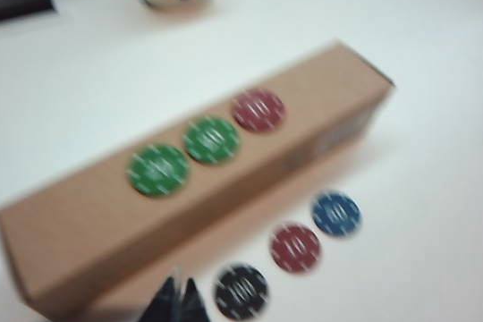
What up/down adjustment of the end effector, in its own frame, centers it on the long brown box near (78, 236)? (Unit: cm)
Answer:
down 8.8
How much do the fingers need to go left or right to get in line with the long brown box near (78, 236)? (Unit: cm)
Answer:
left 7.3
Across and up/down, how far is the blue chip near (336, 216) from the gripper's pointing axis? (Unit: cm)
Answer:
right 10.2, down 13.6
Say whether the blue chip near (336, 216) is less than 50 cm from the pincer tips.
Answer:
yes
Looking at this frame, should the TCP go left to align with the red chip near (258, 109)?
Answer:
no
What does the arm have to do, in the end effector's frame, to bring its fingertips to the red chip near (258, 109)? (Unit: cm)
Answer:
right 3.7, down 5.0, forward 20.4
